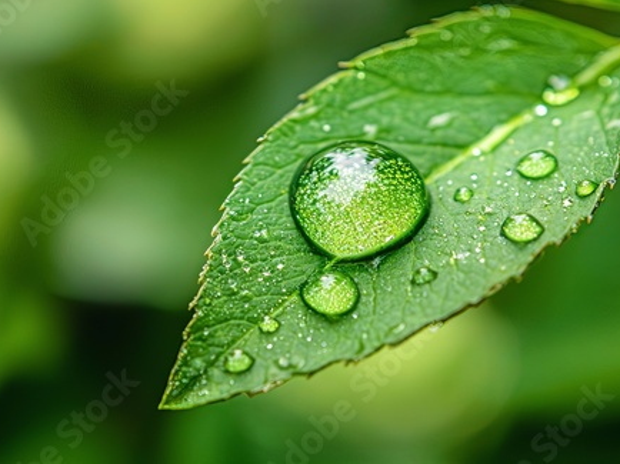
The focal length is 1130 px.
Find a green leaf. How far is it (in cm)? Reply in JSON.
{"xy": [453, 147], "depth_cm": 6.7}
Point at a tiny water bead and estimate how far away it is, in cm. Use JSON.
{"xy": [357, 200], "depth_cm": 6.5}
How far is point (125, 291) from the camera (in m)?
0.094
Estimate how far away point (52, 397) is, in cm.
9.0
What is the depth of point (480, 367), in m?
0.096
